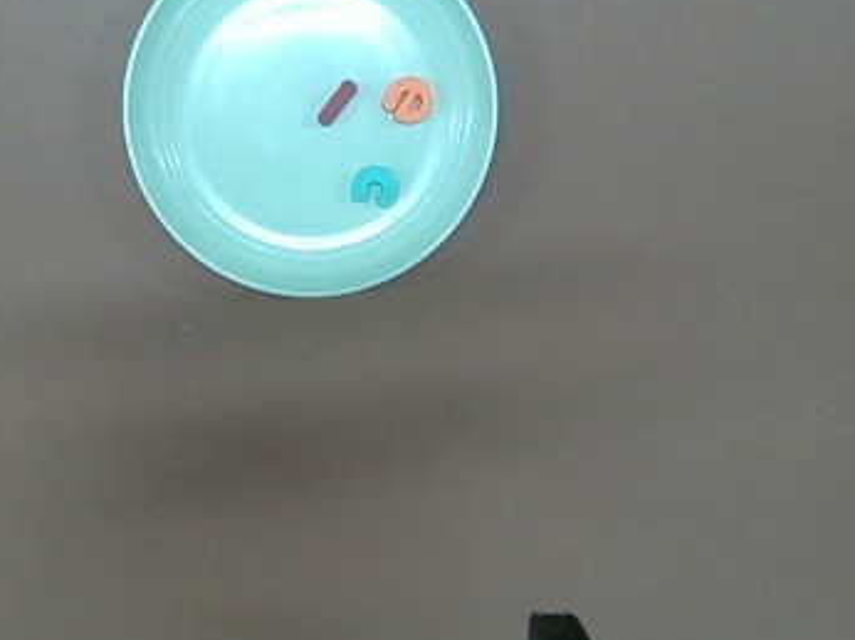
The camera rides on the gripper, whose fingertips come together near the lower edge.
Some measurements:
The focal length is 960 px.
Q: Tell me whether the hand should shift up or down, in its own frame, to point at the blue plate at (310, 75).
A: Up.
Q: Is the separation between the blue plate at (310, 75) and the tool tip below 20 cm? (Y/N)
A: N.
